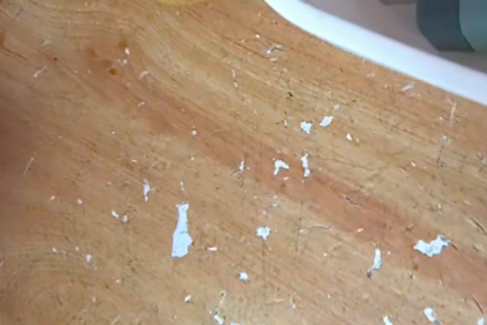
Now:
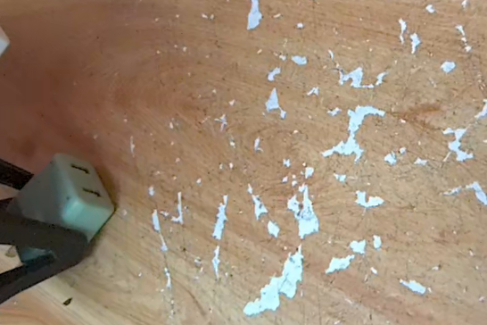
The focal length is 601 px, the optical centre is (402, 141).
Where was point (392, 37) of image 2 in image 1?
out of view
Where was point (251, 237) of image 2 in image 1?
out of view
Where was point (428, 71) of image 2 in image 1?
out of view
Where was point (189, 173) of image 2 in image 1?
out of view
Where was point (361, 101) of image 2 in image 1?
out of view
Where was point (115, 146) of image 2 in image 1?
out of view
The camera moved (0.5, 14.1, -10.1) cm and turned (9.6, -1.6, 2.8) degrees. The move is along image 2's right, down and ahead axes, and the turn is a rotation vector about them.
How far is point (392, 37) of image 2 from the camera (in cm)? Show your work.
Match in image 1: out of view, so can't triangulate
Depth by eye ≈ 28.7 cm
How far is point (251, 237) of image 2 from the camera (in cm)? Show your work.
Match in image 1: out of view, so can't triangulate
Depth by eye ≈ 28.8 cm
